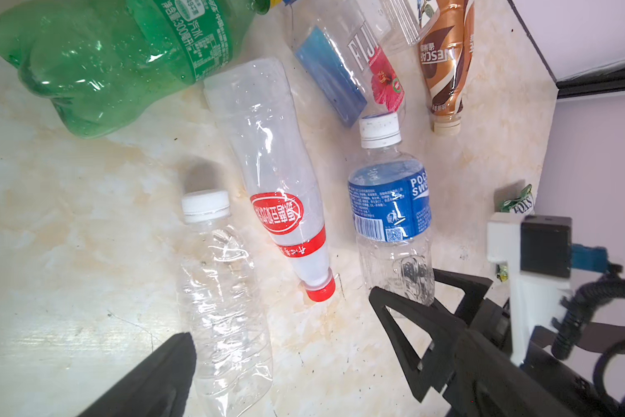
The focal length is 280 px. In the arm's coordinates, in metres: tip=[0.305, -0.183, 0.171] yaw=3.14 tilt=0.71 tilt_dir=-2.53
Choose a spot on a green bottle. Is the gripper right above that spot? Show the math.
Green bottle: pixel (114, 40)
Where the gripper would land: (205, 244)
Gap right in the picture ≈ -0.052 m
Gap up in the picture ≈ 0.117 m
Picture right, in the arm's axes = (cos(yaw), sin(yaw)) = (cos(3.14), sin(3.14)) = (-1.000, 0.002)
Picture up, in the arm's axes = (-sin(yaw), cos(yaw)) = (-0.002, -1.000)
Move = gap right × picture right + gap up × picture up = -0.052 × (-1.000, 0.002) + 0.117 × (-0.002, -1.000) = (0.052, -0.117) m
Target = tip + move = (0.305, -0.183) + (0.052, -0.117) = (0.357, -0.300) m
Length of the move = √(0.052² + (-0.117)²) = 0.128 m
Lined up (within 0.02 m)? 0.128 ≥ 0.02, so no
